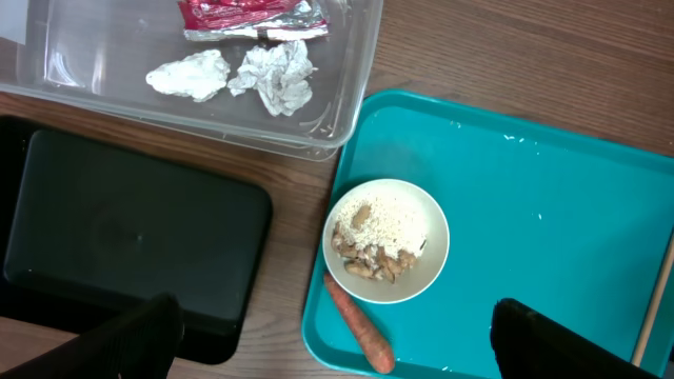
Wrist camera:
Give the 3D distance separating the spot at (x=191, y=267) and the spot at (x=427, y=363). (Unit: centimetres) Digits only.
28.1
Give the 3D distance separating the spot at (x=576, y=276) and the spot at (x=434, y=342). (Unit: centimetres) Digits only.
17.7
Give the 3D distance separating the spot at (x=514, y=28) and the spot at (x=387, y=219). (Unit: centimetres) Digits only.
24.0
Please report the distance between the lens and the spot at (x=434, y=342). (Unit: centimetres) Digits only.
38.2
Quick one: depth of the spot at (x=514, y=28)? (Unit: centimetres) Digits only.
35.4
